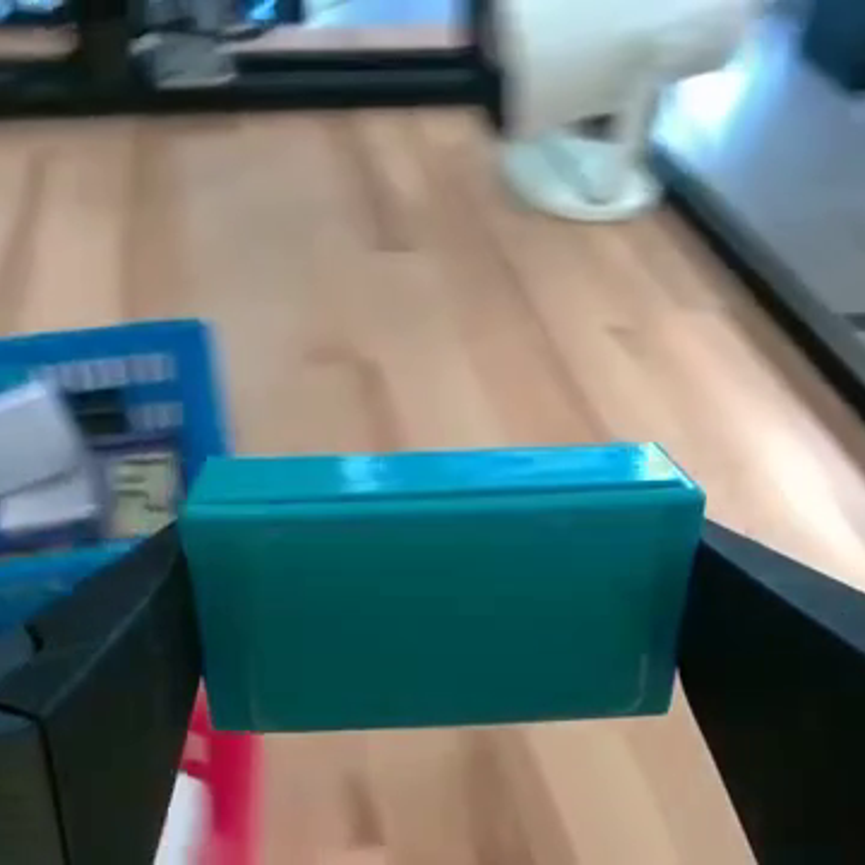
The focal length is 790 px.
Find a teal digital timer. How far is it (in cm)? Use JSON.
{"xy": [440, 589], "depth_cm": 9.7}
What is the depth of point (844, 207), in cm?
224.2
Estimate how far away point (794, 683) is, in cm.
7.6
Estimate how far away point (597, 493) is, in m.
0.094
